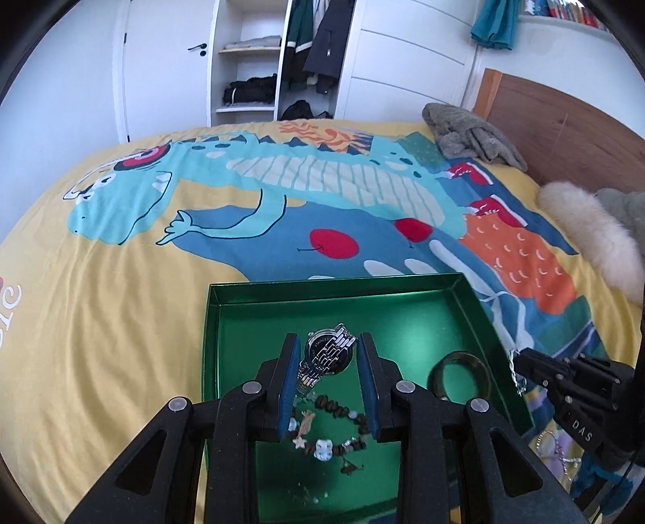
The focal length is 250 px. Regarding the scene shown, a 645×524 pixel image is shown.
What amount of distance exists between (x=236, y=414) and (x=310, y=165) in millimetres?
516

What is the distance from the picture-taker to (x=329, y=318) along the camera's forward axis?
0.839ft

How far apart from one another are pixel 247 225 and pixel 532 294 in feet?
1.492

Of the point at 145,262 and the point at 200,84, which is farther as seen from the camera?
the point at 200,84

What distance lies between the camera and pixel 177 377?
0.184 metres

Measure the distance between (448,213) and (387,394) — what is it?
0.464 meters

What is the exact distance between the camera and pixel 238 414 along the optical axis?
0.063 meters

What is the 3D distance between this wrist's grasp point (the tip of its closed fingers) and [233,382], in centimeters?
12.1

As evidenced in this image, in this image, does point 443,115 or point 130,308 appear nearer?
point 130,308

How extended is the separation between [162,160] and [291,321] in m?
0.569

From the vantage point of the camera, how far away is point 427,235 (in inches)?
13.83

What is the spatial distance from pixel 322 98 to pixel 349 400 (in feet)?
5.469

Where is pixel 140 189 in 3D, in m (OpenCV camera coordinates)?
(-0.388, -0.177, 0.383)

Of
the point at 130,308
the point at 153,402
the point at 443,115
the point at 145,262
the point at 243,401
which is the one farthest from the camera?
the point at 443,115

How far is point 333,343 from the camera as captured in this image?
0.116 meters

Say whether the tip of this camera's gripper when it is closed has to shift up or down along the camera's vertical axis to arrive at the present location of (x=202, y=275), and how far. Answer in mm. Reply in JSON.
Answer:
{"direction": "up", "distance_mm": 34}

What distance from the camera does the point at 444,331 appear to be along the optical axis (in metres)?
0.265

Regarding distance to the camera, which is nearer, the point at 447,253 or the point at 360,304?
the point at 360,304

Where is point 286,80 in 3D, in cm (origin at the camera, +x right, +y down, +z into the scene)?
(-23.3, -107.9, 105.1)

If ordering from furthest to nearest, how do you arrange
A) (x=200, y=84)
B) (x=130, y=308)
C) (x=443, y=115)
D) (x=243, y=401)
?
(x=200, y=84)
(x=443, y=115)
(x=130, y=308)
(x=243, y=401)

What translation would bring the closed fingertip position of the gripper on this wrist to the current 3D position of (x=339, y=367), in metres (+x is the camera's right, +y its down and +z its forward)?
(0.006, 0.010, -0.017)

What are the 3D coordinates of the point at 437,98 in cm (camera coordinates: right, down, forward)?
(63.7, -102.0, 107.0)

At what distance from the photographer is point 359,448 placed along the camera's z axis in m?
0.169

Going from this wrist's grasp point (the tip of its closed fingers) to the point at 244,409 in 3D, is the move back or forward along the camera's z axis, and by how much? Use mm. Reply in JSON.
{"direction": "back", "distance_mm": 65}

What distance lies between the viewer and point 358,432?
7.03 inches

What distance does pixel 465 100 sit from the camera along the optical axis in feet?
3.391

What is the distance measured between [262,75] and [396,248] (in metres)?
1.741
